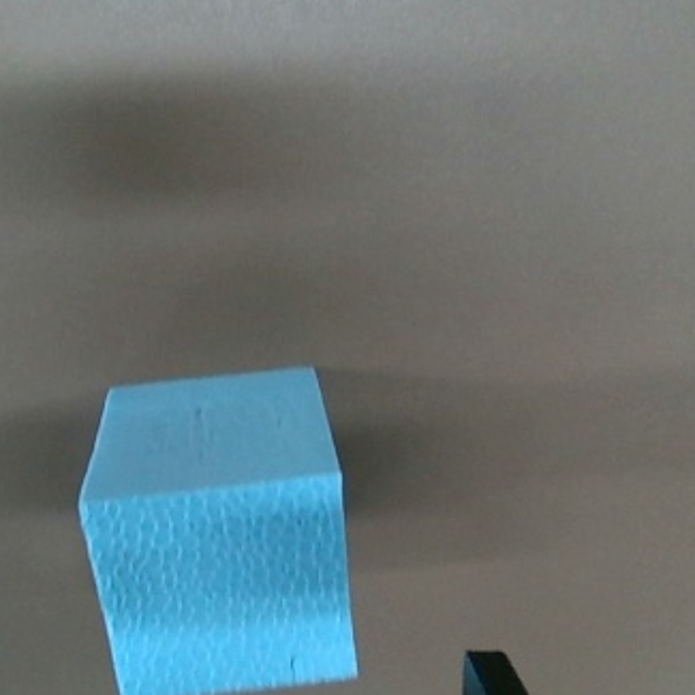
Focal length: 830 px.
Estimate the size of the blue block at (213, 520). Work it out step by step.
Physical span ≈ 8.2 cm
Edges: (196, 380), (235, 692)
Span in pixels = √((235 - 196)² + (692 - 380)²) = 314 px
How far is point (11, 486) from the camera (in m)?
0.250
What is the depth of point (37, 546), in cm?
25.9
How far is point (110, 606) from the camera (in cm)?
19.5
